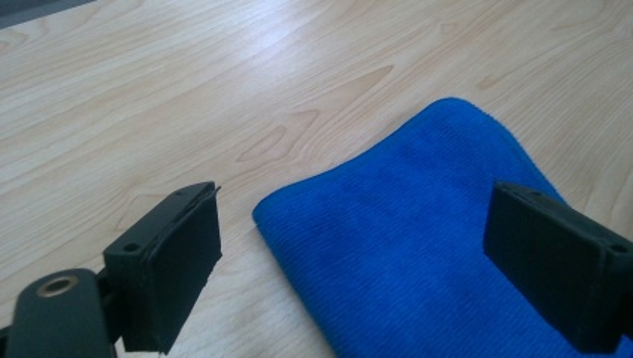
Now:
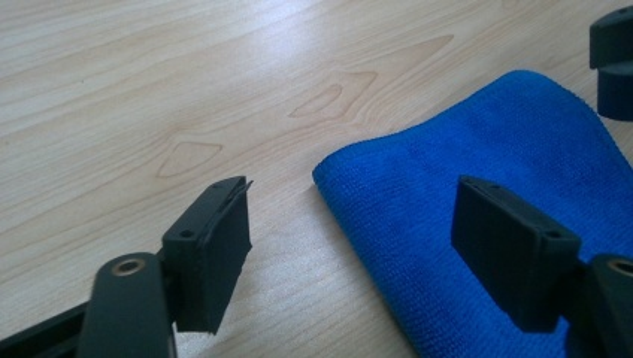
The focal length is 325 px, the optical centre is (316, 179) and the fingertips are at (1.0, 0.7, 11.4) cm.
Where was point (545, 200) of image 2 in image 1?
[474, 218]
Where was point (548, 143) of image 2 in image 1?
[473, 165]
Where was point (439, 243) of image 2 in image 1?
[368, 271]
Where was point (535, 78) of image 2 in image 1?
[458, 105]
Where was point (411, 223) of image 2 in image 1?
[338, 255]
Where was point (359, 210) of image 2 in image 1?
[289, 248]
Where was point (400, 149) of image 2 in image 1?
[333, 185]
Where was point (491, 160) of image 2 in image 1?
[423, 185]
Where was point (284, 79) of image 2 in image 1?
[232, 126]
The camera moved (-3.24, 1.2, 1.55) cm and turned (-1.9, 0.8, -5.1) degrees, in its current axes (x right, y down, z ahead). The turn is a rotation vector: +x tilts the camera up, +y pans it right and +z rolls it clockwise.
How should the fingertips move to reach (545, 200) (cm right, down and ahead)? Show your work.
Match in image 1: (474, 218)
Lens distortion: small
Corrected for the turn = (474, 218) rotated by (1.9, -0.8, 5.1) degrees = (464, 220)
Parallax in x = 464 - 545 = -81 px
Pixels from centre = 464 - 316 = 148 px
Depth = (focal length * move right - pixels from centre * move ahead) / parallax = (325 * (-3.24) - 148 * 1.55) / (-81) = (-1053 - 229.4) / (-81) = -1282.4 / (-81) = 15.8 cm
Right of the camera = (x - centre x) * depth / focal length = (545 - 316) * 15.8 / 325 = 11.1 cm
Down from the camera = (y - centre y) * depth / focal length = (200 - 179) * 15.8 / 325 = 1.0 cm
Offset = (right, down, depth) - fingertips = (11.1, 1.0, 15.8) - (1.0, 0.7, 11.4) = (10.1, 0.3, 4.4) cm
Between the fingers? no
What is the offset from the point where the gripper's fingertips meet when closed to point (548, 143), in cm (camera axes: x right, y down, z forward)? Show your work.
Match in image 1: (473, 165)
Lens distortion: small
Corrected for the turn = (473, 165) rotated by (1.9, -0.8, 5.1) degrees = (469, 168)
Parallax in x = 469 - 548 = -79 px
Pixels from centre = 469 - 316 = 153 px
Depth = (focal length * move right - pixels from centre * move ahead) / parallax = (325 * (-3.24) - 153 * 1.55) / (-79) = (-1053 - 237.15) / (-79) = -1290.15 / (-79) = 16.3 cm
Right of the camera = (x - centre x) * depth / focal length = (548 - 316) * 16.3 / 325 = 11.6 cm
Down from the camera = (y - centre y) * depth / focal length = (143 - 179) * 16.3 / 325 = -1.8 cm
Offset = (right, down, depth) - fingertips = (11.6, -1.8, 16.3) - (1.0, 0.7, 11.4) = (10.6, -2.5, 4.9) cm
Between the fingers? no
